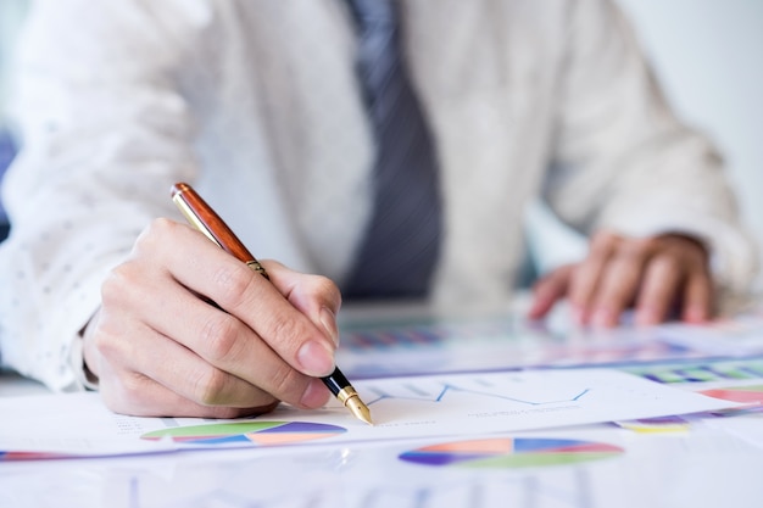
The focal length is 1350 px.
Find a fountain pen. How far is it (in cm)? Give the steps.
Location: (243, 254)
Edge pixels: (177, 183), (372, 424)
Span in the image = sqrt((372 - 177)^2 + (424 - 183)^2) = 310 px
Real span: about 13.2 cm
Depth = focal length * real span / span in the image = 1350 * 13.2 / 310 = 57.5 cm
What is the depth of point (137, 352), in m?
0.558
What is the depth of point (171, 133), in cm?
78.9
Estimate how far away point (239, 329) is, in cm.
53.7
